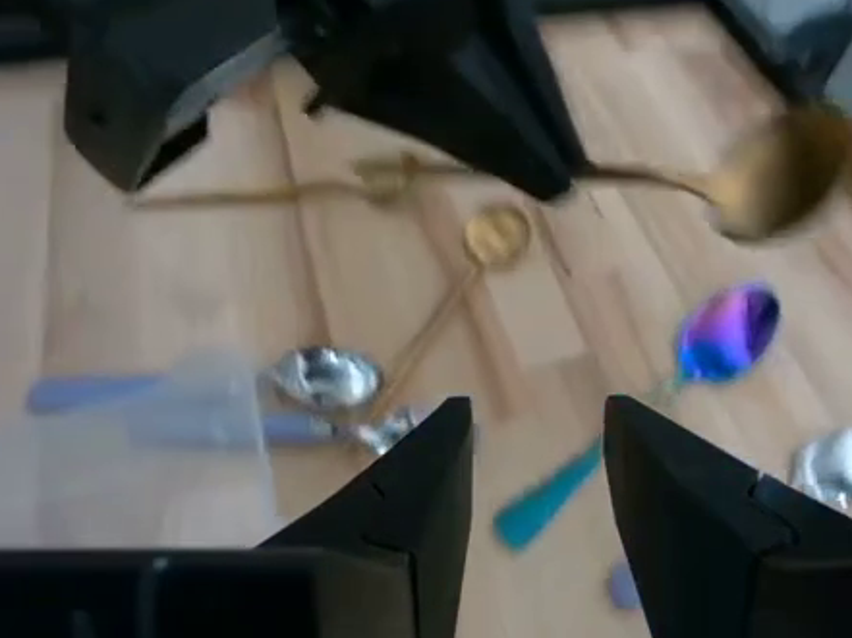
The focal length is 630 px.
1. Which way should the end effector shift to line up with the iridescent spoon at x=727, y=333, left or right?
right
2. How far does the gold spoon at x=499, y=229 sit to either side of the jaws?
0.4cm to the left
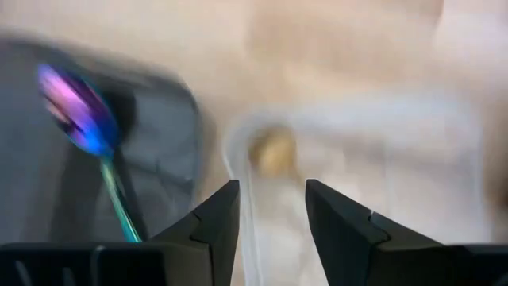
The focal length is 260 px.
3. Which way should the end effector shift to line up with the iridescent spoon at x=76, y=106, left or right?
left
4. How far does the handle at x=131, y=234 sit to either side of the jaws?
11.1cm to the left
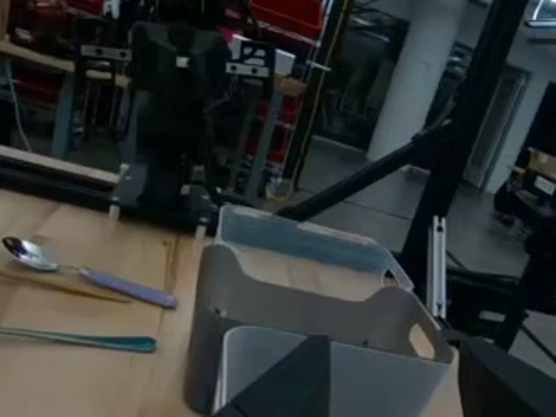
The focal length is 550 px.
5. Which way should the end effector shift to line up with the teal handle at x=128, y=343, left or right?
left
